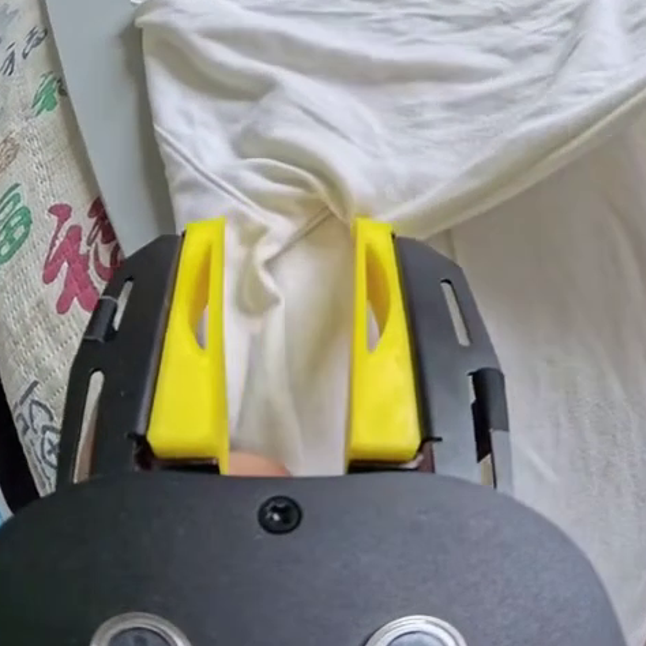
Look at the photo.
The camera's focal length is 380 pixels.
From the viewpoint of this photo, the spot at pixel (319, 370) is 7.1in away.
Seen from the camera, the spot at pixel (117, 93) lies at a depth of 10.2in.
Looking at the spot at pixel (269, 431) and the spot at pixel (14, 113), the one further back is the spot at pixel (14, 113).
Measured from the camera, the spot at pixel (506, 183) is 6.7in away.
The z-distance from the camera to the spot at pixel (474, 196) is 6.8in.
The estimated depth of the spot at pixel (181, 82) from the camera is 9.3in.
